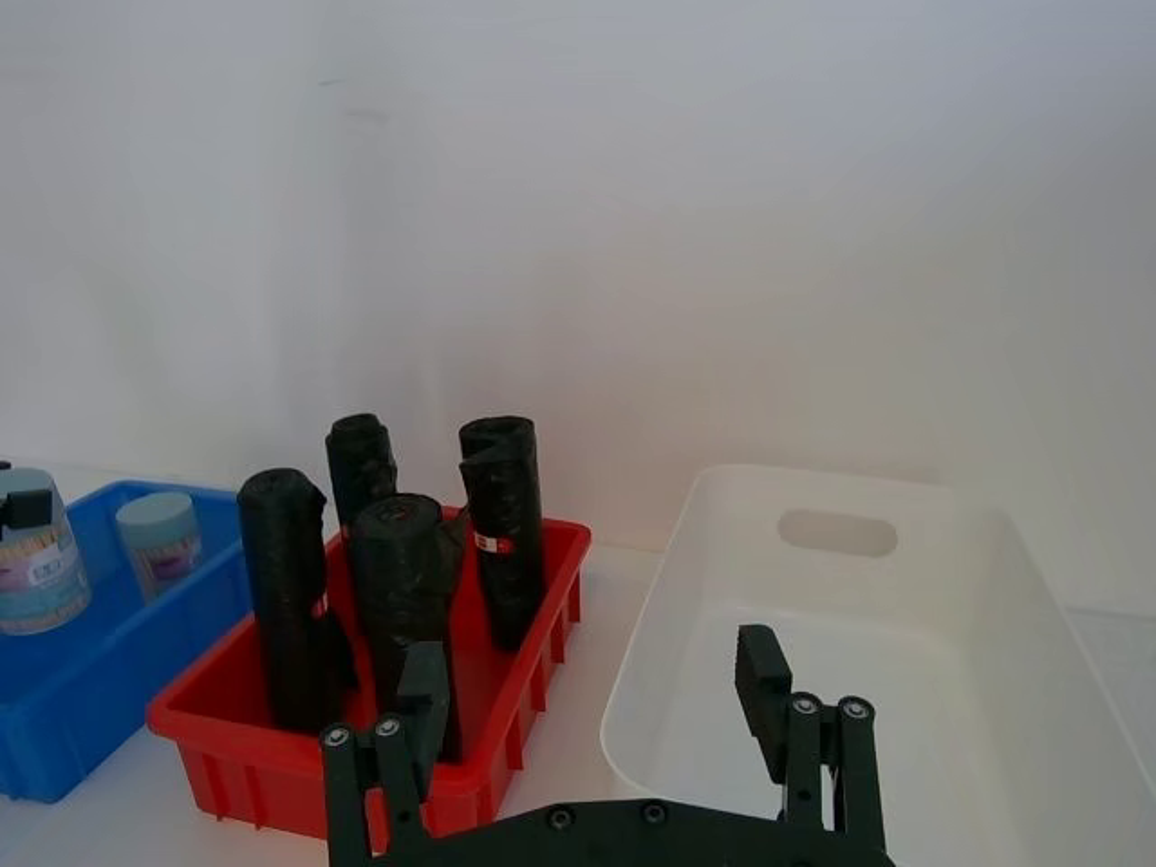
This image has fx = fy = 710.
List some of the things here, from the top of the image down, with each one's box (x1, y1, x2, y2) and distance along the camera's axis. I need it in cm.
1. black plastic bag roll: [325, 414, 397, 531], 44.9 cm
2. black plastic bag roll: [459, 417, 545, 650], 43.1 cm
3. plastic jar: [0, 462, 92, 636], 38.0 cm
4. white plastic bin: [601, 466, 1156, 867], 38.6 cm
5. black plastic bag roll: [237, 470, 356, 733], 39.7 cm
6. blue plastic basket: [0, 482, 251, 802], 37.8 cm
7. plastic jar: [116, 491, 202, 601], 50.5 cm
8. black plastic bag roll: [349, 493, 464, 760], 32.8 cm
9. red plastic basket: [148, 520, 591, 849], 34.3 cm

